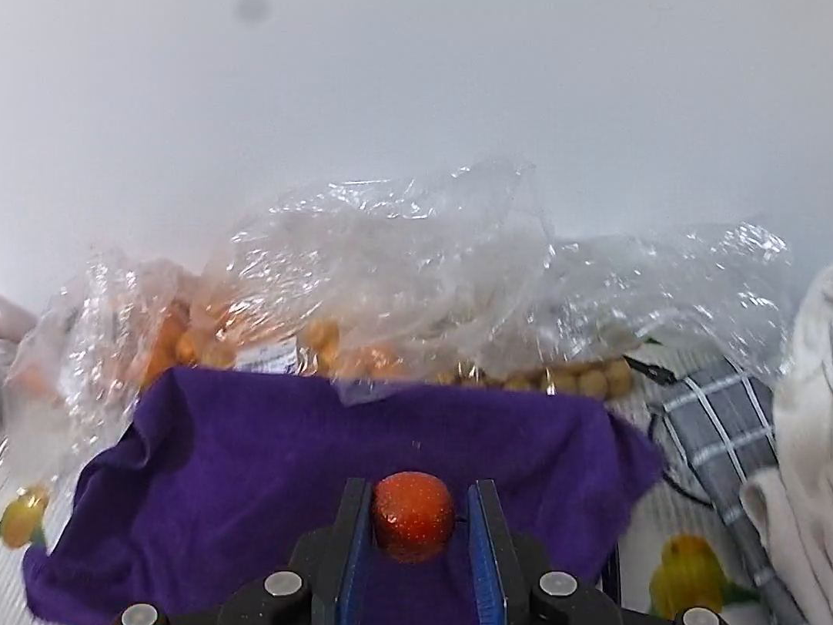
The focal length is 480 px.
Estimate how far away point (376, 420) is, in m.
0.318
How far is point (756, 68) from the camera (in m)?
0.231
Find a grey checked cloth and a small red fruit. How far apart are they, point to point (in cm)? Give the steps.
Grey checked cloth: at (734, 435), depth ≈ 25.4 cm
Small red fruit: at (413, 516), depth ≈ 11.5 cm
Gap in the image plane ≈ 20.4 cm
Depth gap = 25.4 - 11.5 = 13.9 cm
Distance = √(gap in the image plane² + depth gap²) = √(20.4² + 13.9²) = 24.7 cm
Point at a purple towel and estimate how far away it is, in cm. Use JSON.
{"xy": [272, 466], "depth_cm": 30.8}
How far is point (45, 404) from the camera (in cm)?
37.5
